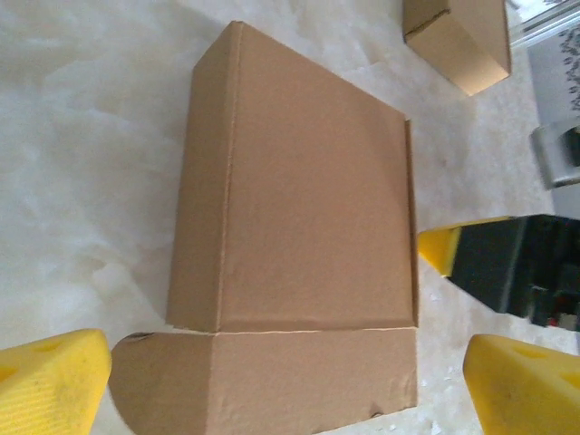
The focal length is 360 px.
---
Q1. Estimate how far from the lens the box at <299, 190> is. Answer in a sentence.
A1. That's 0.185 m.

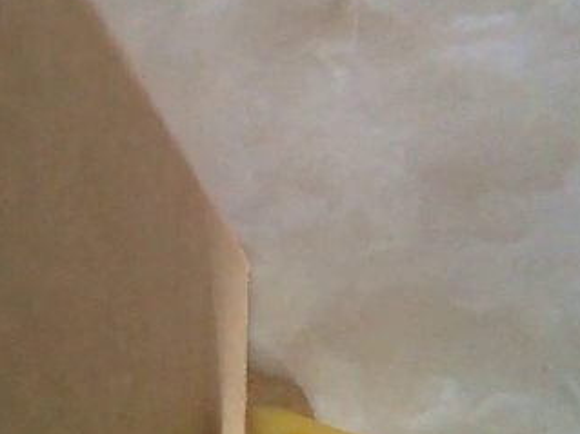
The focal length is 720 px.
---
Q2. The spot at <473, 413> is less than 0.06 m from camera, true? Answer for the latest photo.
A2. No.

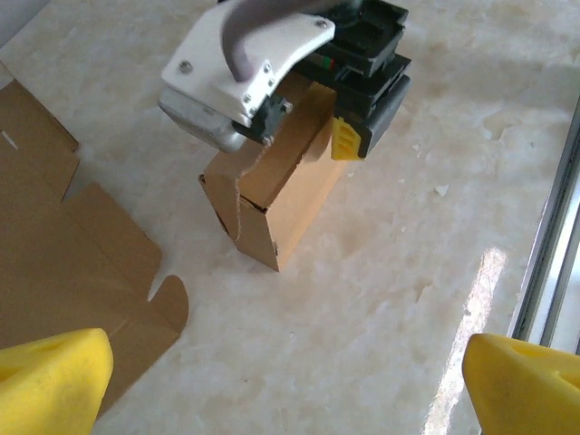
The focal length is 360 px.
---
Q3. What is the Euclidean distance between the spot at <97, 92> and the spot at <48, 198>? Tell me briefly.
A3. About 0.150 m, straight-line.

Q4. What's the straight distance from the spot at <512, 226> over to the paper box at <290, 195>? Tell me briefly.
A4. About 0.255 m, straight-line.

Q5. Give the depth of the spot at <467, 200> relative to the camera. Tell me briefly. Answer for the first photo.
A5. Approximately 0.420 m.

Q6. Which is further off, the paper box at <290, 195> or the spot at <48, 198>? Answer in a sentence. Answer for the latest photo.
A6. It's the spot at <48, 198>.

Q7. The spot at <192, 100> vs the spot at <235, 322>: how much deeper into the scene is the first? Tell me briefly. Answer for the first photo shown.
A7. 0.055 m behind.

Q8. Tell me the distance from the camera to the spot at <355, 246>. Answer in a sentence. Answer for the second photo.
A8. The camera is 0.154 m from the spot at <355, 246>.

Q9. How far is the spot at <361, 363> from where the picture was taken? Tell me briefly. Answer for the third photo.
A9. Estimated at 0.320 m.

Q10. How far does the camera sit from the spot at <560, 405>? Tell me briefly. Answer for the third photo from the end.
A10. Around 0.064 m.

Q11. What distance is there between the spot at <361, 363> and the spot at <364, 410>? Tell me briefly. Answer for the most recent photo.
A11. 0.038 m or so.

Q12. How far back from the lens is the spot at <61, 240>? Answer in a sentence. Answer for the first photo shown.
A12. It's roughly 0.161 m from the lens.

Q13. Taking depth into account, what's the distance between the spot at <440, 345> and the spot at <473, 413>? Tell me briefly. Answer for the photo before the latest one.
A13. Best guess: 0.014 m.

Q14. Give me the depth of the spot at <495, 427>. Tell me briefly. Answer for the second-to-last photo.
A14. Somewhere near 0.147 m.

